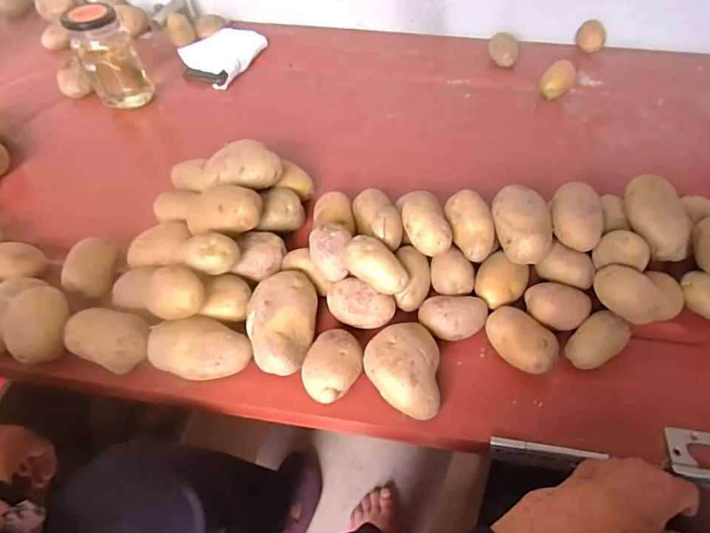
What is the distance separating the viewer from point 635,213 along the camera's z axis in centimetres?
46.7

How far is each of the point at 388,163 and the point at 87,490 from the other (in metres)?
0.503

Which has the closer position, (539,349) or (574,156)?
(539,349)

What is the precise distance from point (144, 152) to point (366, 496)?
0.665 metres

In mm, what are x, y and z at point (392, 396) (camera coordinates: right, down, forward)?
(36, 116, 406)

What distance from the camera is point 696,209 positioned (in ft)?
1.626

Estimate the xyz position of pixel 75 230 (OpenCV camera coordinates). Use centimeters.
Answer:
(-34.2, -4.2, 65.3)

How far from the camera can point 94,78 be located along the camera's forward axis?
2.459ft

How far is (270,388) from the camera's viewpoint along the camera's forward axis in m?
0.469

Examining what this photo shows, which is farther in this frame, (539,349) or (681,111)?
(681,111)

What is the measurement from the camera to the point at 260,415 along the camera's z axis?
46.7cm

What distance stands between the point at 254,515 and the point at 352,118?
575 mm

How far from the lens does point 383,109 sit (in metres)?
0.768

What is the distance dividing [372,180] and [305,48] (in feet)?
1.326

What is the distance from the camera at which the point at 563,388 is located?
16.45 inches

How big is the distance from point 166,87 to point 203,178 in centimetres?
35.0

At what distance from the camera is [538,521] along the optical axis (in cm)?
27.2

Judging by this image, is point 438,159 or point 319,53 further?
point 319,53

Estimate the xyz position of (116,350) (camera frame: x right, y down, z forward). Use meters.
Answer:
(-0.215, 0.080, 0.468)

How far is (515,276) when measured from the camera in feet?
1.546

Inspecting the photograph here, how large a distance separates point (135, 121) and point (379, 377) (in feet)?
2.142

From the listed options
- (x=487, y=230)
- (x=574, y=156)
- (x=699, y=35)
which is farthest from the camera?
(x=699, y=35)

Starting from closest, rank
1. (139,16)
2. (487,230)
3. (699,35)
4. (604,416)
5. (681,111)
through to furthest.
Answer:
(604,416) < (487,230) < (681,111) < (699,35) < (139,16)
